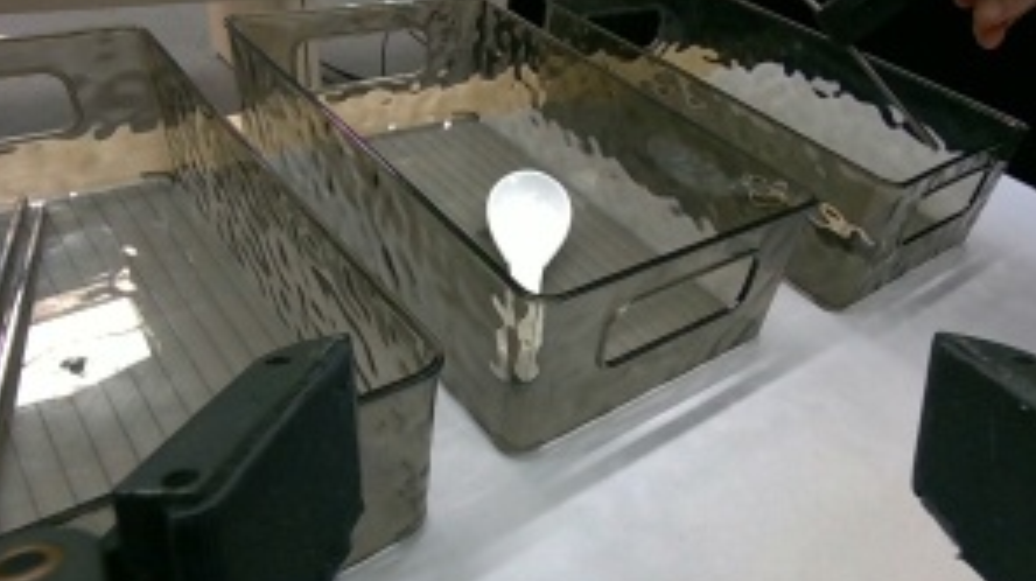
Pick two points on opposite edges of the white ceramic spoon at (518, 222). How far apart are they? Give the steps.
Actual span ≈ 4.3 cm
Endpoints: (487, 207), (562, 244)
Span in pixels = sqrt((562 - 487)^2 + (244 - 207)^2) = 84 px
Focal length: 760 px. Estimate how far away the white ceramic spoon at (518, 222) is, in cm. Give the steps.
Distance = focal length * actual span / span in pixels = 760 * 4.3 / 84 = 38.9 cm
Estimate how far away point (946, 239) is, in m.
0.44
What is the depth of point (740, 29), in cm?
54.9
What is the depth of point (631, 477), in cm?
28.6
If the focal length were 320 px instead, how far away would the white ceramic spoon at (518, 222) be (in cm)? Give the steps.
Distance = focal length * actual span / span in pixels = 320 * 4.3 / 84 = 16.4 cm
